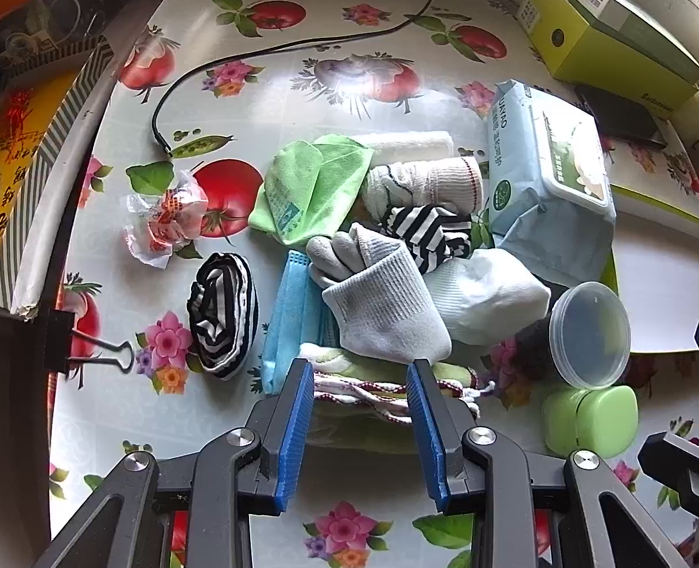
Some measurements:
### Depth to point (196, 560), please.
4.4 cm

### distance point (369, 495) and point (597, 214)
25.3 cm

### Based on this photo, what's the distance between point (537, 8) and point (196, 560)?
56.9 cm

